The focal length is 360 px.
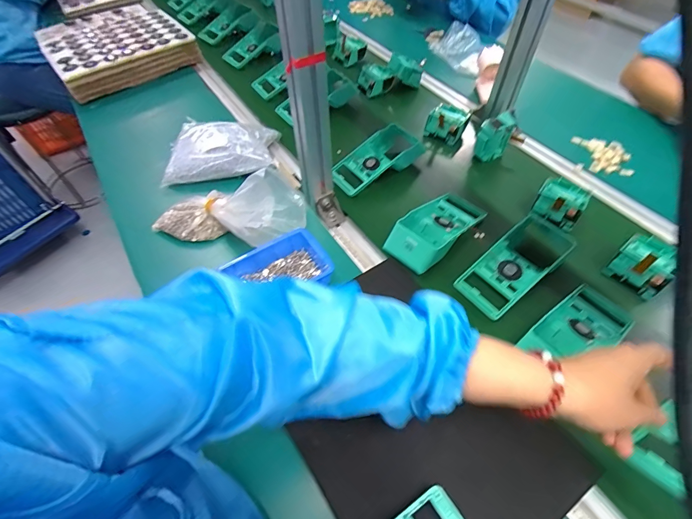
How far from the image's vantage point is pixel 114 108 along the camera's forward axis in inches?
35.01

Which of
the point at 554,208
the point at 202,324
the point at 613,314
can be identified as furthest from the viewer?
the point at 554,208

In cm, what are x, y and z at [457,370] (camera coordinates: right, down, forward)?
(9.0, 9.0, 29.1)

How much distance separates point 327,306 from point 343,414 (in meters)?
0.107

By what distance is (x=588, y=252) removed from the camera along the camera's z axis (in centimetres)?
57.3

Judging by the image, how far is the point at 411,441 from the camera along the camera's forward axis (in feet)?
1.291

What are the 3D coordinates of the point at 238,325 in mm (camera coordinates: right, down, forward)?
(-73, 45, 245)

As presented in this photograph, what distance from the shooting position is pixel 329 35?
102.2cm

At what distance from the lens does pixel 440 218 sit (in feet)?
1.992

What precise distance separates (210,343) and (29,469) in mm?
103

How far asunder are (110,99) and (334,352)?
919 millimetres

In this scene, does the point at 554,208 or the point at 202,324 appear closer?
the point at 202,324

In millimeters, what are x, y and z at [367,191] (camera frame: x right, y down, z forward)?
(41, -130, 686)

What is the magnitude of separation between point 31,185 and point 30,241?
0.206 m

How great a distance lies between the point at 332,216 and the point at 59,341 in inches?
18.62

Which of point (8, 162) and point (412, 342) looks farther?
point (8, 162)

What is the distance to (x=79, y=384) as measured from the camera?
18.9 cm

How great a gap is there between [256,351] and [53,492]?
122 millimetres

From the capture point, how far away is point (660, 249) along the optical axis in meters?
0.540

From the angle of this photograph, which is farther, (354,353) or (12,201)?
(12,201)

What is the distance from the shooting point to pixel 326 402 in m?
0.328

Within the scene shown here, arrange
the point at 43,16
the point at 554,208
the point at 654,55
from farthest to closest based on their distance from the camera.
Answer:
1. the point at 43,16
2. the point at 654,55
3. the point at 554,208

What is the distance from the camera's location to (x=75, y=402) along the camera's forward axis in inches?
7.31
